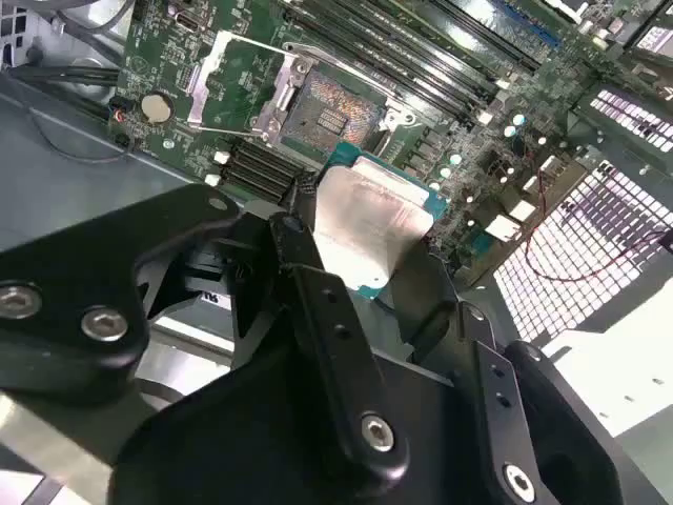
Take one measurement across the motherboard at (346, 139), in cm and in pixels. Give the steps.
True span ≈ 32.8 cm
Edge pixels: (116, 139), (568, 139)
Apparent span = 568 − 116 = 452 px
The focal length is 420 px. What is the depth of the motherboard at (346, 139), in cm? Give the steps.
Distance = focal length × true span / apparent span = 420 × 32.8 / 452 = 30.5 cm
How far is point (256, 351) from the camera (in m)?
0.097
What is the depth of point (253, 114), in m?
0.297
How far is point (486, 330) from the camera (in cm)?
11.2
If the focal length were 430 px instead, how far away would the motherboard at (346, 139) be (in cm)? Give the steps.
Distance = focal length × true span / apparent span = 430 × 32.8 / 452 = 31.2 cm
